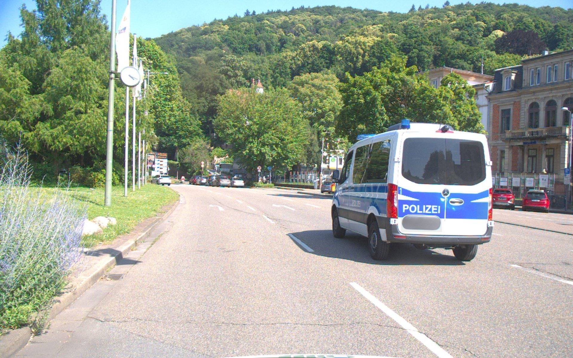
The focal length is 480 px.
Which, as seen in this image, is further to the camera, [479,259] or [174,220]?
[174,220]

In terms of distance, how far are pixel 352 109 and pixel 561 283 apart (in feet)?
88.8

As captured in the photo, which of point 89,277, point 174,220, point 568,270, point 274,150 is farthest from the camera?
point 274,150

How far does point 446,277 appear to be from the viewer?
24.5 ft

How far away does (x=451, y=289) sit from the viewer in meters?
6.65

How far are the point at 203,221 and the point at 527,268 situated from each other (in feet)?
34.0

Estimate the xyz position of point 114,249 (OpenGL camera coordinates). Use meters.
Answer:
(-3.30, -1.32, -9.02)

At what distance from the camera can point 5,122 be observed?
3516 cm

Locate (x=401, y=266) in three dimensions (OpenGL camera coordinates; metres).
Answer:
(1.90, -1.48, -8.29)

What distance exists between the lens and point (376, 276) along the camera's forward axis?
739 cm

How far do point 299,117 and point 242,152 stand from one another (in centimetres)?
1224

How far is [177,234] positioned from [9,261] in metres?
8.32

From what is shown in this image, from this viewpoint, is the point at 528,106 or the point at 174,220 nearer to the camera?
the point at 174,220

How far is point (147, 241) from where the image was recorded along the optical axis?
1124 cm

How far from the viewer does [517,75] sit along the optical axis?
50.6 metres

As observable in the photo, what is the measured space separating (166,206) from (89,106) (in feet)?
63.4

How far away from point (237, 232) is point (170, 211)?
6.59m

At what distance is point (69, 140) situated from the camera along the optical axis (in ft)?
107

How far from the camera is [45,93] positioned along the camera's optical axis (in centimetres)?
3645

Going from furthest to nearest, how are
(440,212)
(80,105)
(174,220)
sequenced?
(80,105) > (174,220) > (440,212)

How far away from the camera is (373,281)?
6971mm

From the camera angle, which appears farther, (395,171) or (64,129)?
(64,129)

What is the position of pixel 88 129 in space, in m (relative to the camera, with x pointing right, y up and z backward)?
(-13.76, 3.02, -32.65)
